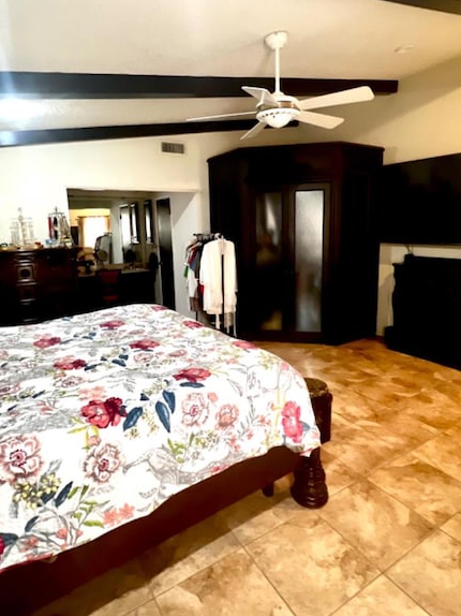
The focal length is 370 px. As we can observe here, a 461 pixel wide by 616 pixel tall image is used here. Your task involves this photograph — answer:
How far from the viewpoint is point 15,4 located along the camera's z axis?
1.70 metres

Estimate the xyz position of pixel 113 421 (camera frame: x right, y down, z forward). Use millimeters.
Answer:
(-436, 412, 1397)

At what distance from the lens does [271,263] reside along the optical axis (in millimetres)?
4628

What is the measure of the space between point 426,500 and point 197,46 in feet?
10.2

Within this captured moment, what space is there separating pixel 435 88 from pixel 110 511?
4.68m

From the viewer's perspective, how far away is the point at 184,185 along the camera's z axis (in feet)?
16.3

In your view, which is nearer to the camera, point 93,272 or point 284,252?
point 284,252

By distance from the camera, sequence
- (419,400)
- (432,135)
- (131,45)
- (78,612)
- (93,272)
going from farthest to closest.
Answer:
1. (93,272)
2. (432,135)
3. (419,400)
4. (131,45)
5. (78,612)

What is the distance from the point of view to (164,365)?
184cm

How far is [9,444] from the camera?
1.24 metres

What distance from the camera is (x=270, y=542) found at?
185 cm

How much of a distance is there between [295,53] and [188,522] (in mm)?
3159

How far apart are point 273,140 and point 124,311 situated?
12.5ft

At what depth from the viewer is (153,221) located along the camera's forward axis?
651 cm

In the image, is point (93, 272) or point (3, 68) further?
point (93, 272)

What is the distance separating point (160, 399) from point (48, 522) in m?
0.52

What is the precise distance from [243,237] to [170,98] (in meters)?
1.91

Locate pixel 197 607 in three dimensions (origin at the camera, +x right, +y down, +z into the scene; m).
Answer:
(-0.13, 1.19, 1.56)

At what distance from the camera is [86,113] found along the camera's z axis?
337 cm

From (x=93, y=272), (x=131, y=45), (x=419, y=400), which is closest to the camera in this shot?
(x=131, y=45)

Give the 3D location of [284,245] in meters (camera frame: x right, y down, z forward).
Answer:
(0.68, -0.80, 4.52)

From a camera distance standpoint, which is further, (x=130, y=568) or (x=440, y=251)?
(x=440, y=251)

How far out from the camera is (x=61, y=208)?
426 centimetres
